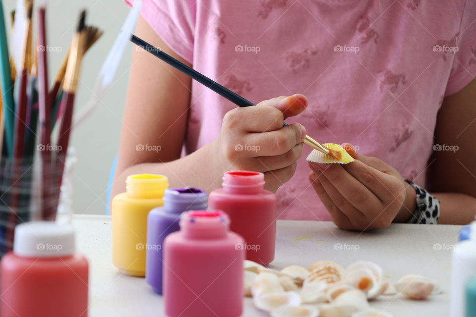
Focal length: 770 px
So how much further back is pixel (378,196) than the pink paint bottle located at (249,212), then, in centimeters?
Along the optical axis, pixel (378,196) lies beyond the pink paint bottle located at (249,212) by 13.5 cm.
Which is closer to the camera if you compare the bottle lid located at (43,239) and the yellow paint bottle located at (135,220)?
Of the bottle lid located at (43,239) and the yellow paint bottle located at (135,220), the camera is closer to the bottle lid.
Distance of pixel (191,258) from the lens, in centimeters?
Pixel (191,258) sits 45.7 cm from the camera.
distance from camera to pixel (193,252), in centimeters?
Pixel (193,252) appears at a camera distance of 45.6 cm.
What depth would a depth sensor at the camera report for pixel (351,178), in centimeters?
From the lens, pixel (351,178) is about 66.9 cm away.
